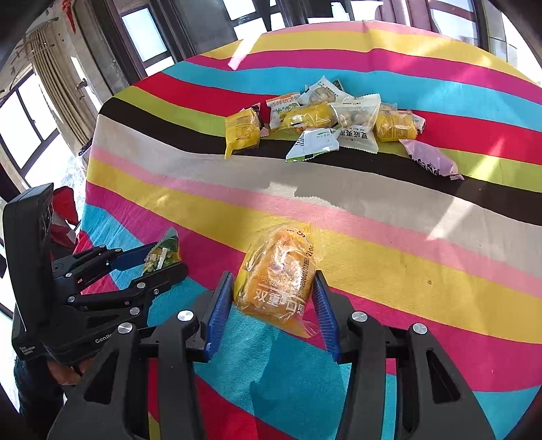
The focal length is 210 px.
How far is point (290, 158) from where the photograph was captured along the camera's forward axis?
0.22 m

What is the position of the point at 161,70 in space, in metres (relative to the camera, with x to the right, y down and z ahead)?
(-0.242, -0.339, 0.315)

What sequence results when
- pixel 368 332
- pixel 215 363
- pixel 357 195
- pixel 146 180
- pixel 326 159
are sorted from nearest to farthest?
pixel 368 332 → pixel 215 363 → pixel 357 195 → pixel 326 159 → pixel 146 180

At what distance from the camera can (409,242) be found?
0.463 feet

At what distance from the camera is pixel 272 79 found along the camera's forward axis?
322mm

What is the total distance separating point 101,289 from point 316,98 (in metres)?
0.41

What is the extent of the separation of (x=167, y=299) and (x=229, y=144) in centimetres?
20.5

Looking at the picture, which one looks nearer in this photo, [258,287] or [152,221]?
[258,287]

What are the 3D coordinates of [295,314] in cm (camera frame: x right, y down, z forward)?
(1.2, 4.5, 9.8)

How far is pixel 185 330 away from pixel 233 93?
414mm

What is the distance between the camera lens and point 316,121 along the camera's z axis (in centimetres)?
23.2

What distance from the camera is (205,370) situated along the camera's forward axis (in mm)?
121

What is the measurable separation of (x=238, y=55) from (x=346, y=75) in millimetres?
246

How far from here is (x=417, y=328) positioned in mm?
62

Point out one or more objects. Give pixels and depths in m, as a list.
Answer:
- yellow cake packet (278,277): 0.105 m
- green-and-white pouch (313,144): 0.205 m
- lilac packet (431,160): 0.166 m

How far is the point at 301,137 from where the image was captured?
0.704ft

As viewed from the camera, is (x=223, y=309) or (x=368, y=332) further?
(x=223, y=309)

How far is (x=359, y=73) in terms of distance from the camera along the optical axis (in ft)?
0.81
